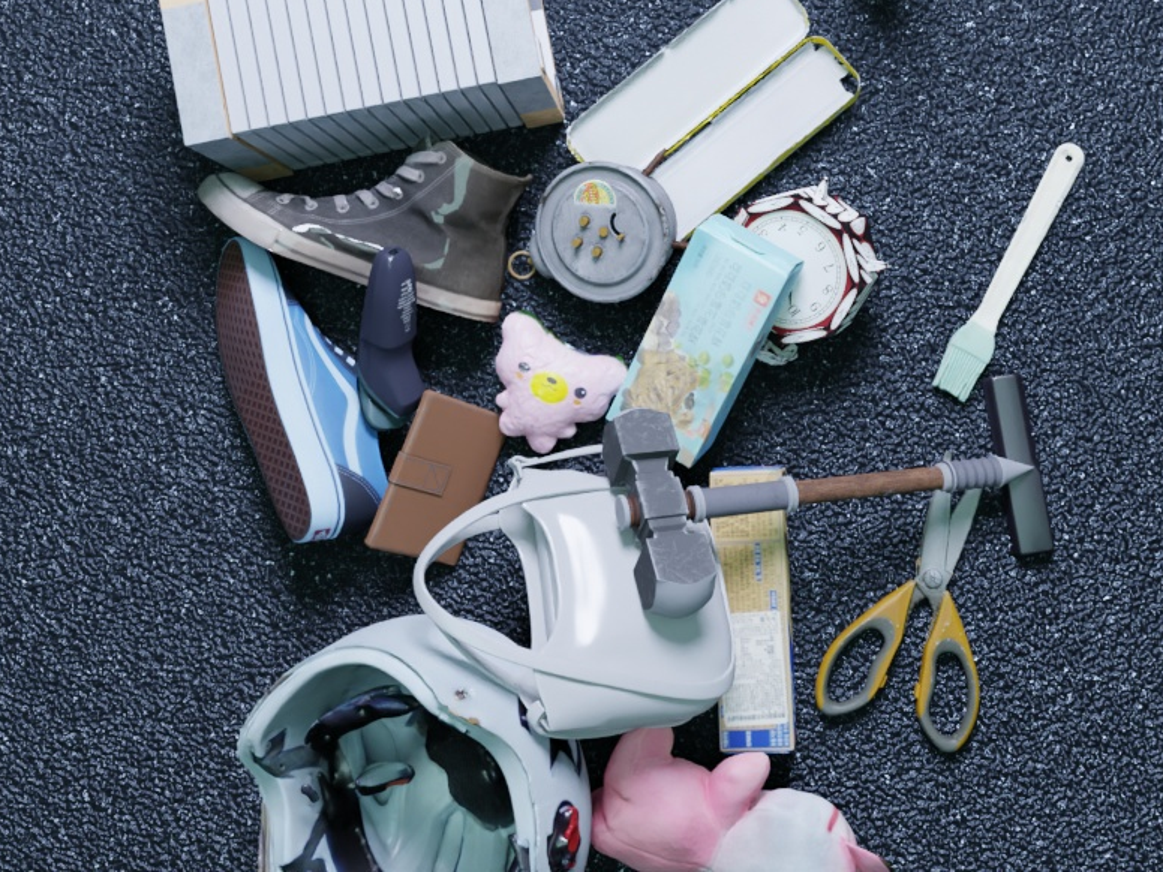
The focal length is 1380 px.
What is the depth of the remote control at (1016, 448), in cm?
104.2
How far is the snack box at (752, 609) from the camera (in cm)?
101.9
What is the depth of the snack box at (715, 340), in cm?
99.8
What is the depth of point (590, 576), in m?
0.892
